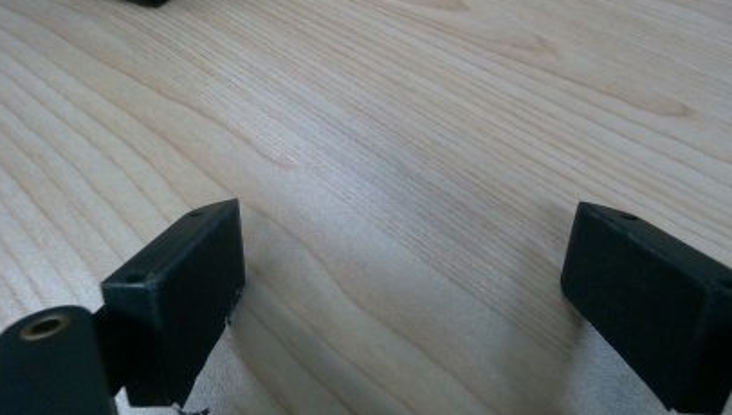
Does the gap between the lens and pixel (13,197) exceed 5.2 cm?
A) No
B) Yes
B) Yes
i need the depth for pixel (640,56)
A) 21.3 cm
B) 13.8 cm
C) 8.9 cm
B) 13.8 cm
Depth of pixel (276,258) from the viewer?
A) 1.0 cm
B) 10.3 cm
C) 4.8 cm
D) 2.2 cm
B) 10.3 cm
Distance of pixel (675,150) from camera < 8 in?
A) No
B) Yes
B) Yes
